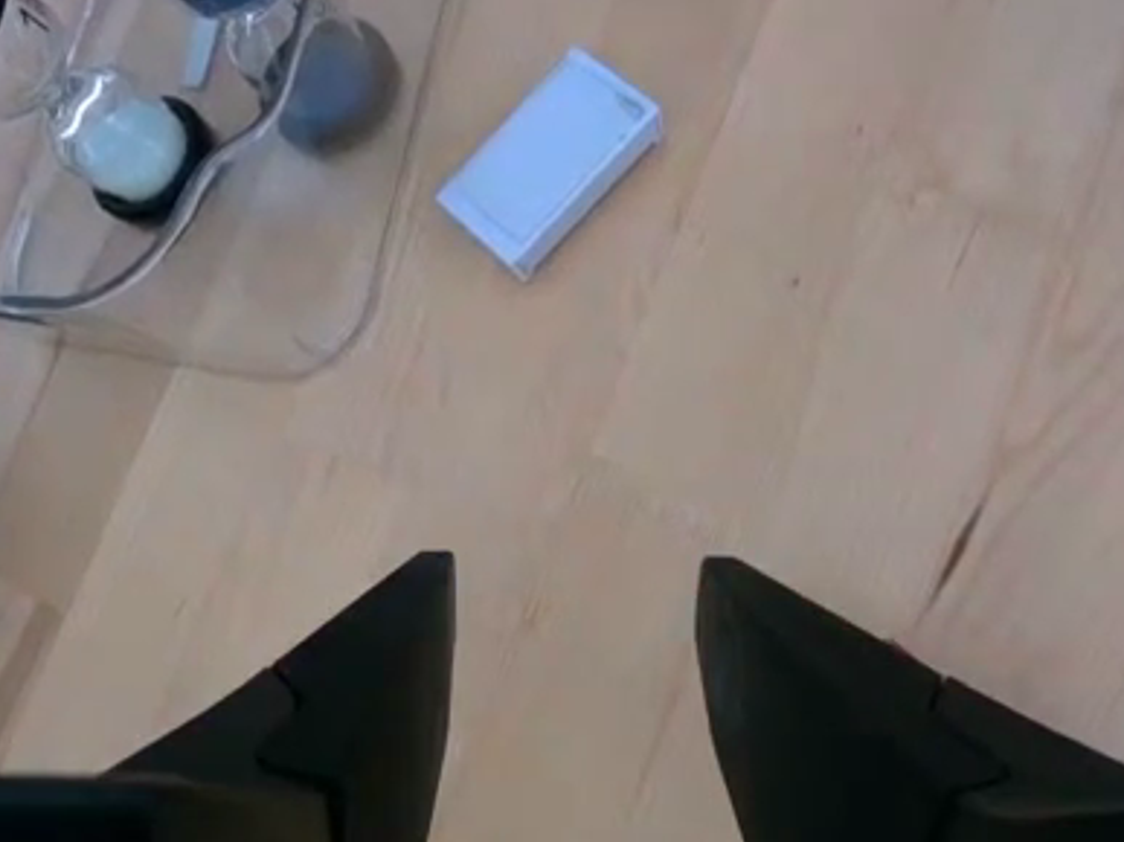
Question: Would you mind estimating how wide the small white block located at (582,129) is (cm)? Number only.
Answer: 3.6

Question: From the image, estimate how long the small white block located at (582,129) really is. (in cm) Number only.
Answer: 6.2

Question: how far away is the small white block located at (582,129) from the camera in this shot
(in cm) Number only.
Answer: 27.1

